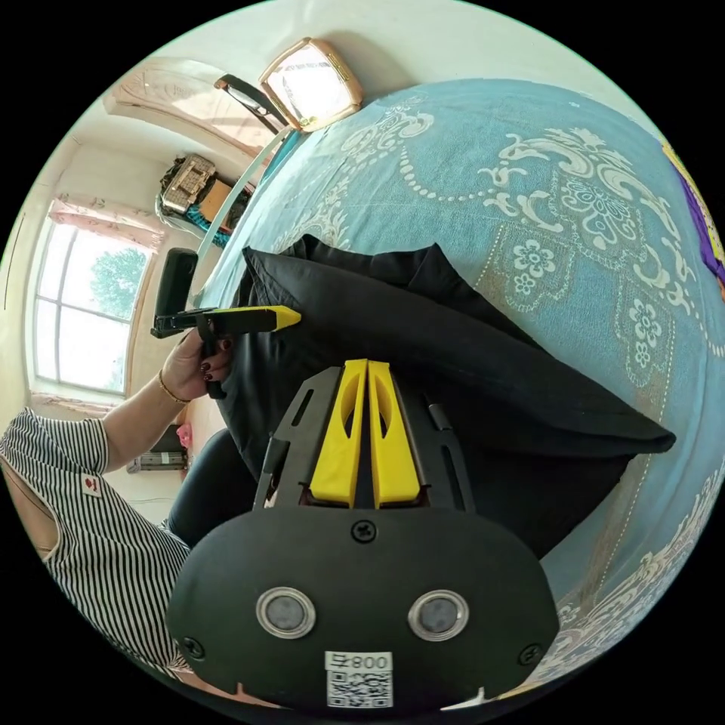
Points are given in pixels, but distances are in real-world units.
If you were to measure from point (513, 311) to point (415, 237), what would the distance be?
158mm

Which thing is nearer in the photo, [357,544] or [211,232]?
[357,544]

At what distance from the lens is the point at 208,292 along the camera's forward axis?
782 millimetres

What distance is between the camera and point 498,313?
163 millimetres

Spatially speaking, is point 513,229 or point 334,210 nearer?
point 513,229

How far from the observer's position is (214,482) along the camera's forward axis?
14.21 inches

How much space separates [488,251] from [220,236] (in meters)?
3.112

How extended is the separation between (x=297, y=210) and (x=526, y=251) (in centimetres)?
53.9

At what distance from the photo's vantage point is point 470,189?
202 millimetres

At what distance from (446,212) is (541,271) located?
0.144 m

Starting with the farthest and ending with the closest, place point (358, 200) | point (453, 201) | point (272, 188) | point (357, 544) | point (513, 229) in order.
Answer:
point (272, 188)
point (358, 200)
point (453, 201)
point (513, 229)
point (357, 544)

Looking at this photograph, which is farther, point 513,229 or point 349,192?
point 349,192

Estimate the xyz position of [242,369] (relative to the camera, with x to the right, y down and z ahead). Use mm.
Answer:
(-253, 5, 394)

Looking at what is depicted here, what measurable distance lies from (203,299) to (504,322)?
1.136 m

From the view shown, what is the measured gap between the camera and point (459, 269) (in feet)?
0.675

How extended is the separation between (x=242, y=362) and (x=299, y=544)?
1.440 feet

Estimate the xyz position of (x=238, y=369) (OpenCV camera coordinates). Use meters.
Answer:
(-0.269, 0.005, 0.400)

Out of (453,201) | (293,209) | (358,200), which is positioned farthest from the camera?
(293,209)

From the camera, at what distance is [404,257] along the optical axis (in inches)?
8.97

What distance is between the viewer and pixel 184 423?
10.666 feet

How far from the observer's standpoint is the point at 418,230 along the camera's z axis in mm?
242

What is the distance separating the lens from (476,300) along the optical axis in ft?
0.575

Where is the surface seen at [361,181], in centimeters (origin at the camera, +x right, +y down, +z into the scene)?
(-0.8, -37.5, 33.0)
